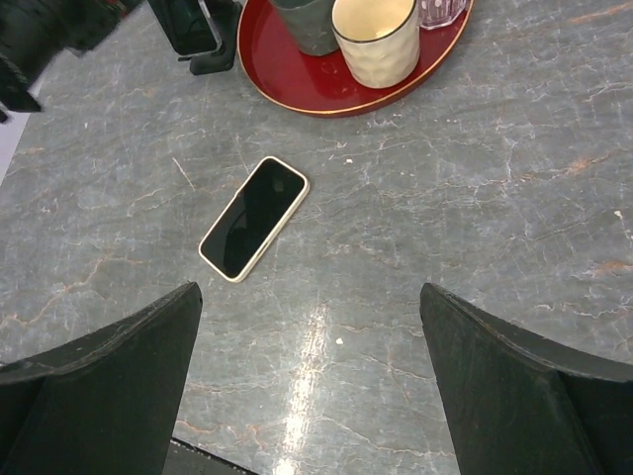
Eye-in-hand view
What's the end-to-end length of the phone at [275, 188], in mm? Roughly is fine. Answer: 151 mm
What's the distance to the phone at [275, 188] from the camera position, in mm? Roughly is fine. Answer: 460 mm
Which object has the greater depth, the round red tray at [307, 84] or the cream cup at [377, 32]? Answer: The round red tray
